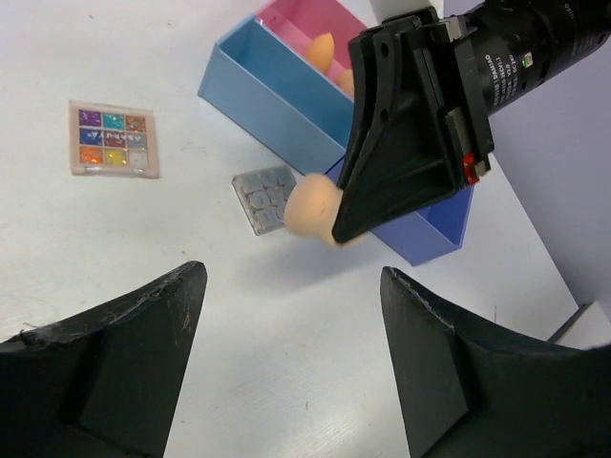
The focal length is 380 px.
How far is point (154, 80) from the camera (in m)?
0.39
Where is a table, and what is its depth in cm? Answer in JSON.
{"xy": [287, 411], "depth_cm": 33.1}
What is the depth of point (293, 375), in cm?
34.6
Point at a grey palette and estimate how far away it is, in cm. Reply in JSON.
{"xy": [265, 197], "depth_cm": 39.2}
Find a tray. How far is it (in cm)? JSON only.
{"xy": [250, 95], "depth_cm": 38.3}
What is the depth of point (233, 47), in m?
0.39
